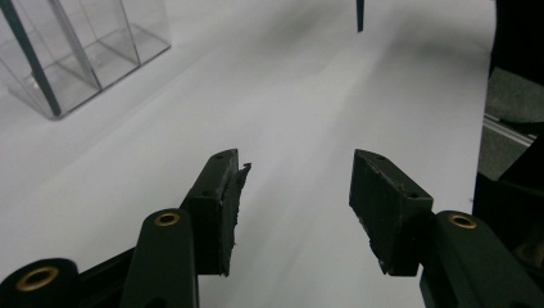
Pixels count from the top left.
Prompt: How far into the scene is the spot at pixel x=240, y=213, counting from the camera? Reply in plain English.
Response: From the viewpoint of this photo, the spot at pixel x=240, y=213 is 191 mm away.

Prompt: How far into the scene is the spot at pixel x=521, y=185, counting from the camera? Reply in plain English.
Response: From the viewpoint of this photo, the spot at pixel x=521, y=185 is 368 mm away.

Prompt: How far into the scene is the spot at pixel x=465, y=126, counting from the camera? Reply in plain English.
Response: From the viewpoint of this photo, the spot at pixel x=465, y=126 is 272 mm away.

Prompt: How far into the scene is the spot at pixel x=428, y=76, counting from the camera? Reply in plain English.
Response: From the viewpoint of this photo, the spot at pixel x=428, y=76 is 309 mm away.

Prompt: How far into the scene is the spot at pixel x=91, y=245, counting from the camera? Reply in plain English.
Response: From the viewpoint of this photo, the spot at pixel x=91, y=245 is 167 mm away.

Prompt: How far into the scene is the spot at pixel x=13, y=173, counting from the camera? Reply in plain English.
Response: From the viewpoint of this photo, the spot at pixel x=13, y=173 is 184 mm away.

